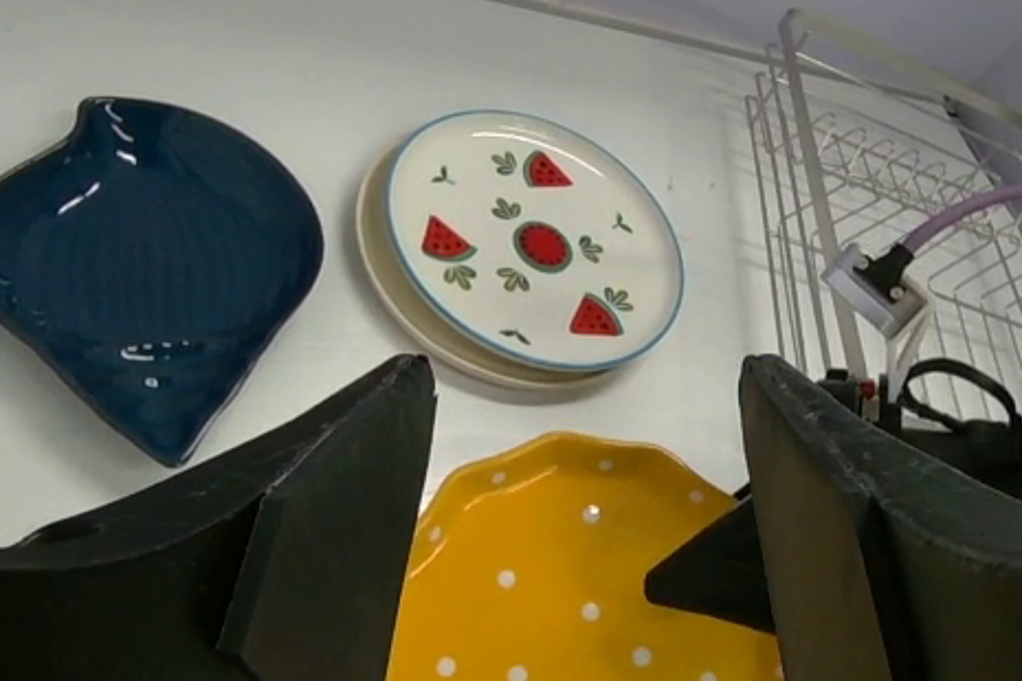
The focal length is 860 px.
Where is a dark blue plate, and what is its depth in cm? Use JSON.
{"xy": [139, 264], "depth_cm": 41.7}
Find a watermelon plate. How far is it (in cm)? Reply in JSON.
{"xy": [535, 242], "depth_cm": 55.6}
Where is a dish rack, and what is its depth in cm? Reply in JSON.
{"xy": [897, 198], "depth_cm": 82.3}
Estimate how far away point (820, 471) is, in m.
0.092
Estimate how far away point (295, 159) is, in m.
0.526
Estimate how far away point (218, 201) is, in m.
0.458
